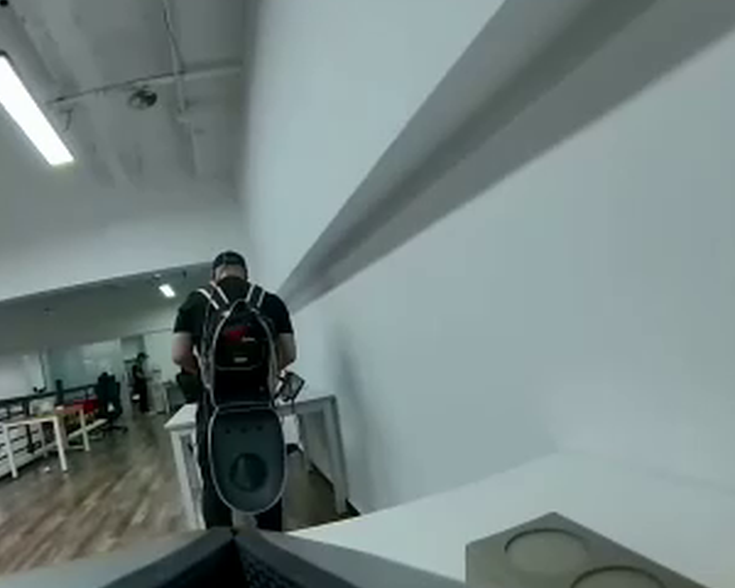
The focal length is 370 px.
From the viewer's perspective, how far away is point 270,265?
282.9 cm

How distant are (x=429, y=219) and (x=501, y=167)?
314 millimetres

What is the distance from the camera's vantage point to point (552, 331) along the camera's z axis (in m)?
0.781

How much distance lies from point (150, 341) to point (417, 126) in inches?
178.47

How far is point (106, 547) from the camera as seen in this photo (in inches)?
62.64

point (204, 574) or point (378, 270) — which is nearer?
point (204, 574)

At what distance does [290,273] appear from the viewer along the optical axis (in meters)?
2.233

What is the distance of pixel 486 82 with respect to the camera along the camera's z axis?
746mm

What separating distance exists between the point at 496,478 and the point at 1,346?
17.911 feet

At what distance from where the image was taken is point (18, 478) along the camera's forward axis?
2.684 metres

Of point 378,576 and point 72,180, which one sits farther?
point 72,180

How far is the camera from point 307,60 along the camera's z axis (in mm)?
1422

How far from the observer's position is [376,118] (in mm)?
1041

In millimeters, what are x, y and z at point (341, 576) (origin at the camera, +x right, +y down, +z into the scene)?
(-2, 64, 72)

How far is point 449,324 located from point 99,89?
2.996 m

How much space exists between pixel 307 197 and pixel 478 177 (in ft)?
3.118

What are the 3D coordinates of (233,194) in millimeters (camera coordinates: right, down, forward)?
(-1457, -1171, 4003)

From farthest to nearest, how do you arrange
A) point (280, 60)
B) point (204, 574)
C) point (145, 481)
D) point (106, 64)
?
point (145, 481) → point (106, 64) → point (280, 60) → point (204, 574)

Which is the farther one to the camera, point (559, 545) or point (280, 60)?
point (280, 60)

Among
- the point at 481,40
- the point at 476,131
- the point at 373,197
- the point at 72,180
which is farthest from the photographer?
the point at 72,180

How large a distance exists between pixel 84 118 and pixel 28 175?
122.6 cm

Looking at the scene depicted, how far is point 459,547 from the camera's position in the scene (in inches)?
17.66

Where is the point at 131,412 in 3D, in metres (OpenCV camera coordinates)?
(-3.042, 1.543, 3.979)
